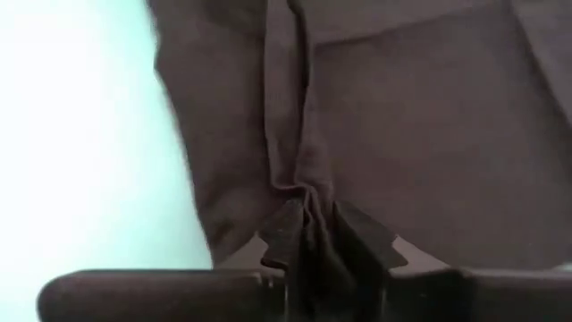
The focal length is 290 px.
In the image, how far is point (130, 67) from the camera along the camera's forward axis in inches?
4.95

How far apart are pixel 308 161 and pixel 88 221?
0.297 ft

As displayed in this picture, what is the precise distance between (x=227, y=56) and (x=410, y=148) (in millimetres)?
90

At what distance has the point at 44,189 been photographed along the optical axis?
4.50 inches

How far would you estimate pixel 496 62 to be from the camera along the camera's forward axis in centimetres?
13.3

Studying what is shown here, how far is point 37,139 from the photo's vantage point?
0.118 m

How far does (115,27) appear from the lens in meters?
0.129

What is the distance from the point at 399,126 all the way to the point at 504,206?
0.055 meters

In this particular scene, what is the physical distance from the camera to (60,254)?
4.31 inches

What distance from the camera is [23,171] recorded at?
0.378ft

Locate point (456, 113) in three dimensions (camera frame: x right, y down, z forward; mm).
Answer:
(74, -22, 128)

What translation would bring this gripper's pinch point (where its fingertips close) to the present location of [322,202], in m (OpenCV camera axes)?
(0.002, -0.003, 0.003)

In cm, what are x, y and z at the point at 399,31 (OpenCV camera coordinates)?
(5.1, -6.1, 13.5)

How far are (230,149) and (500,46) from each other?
0.135 m

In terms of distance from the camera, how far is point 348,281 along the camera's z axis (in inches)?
3.25

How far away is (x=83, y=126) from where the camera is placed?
0.393ft

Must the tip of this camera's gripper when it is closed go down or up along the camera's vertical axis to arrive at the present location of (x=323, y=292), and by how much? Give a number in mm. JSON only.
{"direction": "down", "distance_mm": 25}

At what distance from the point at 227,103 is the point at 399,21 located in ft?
0.293

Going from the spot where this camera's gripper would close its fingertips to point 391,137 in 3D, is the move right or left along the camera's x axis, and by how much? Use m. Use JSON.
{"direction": "right", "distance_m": 0.033}

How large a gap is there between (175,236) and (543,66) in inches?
7.00

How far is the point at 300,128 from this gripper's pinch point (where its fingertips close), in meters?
0.035

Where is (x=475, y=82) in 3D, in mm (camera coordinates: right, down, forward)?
(85, -36, 131)
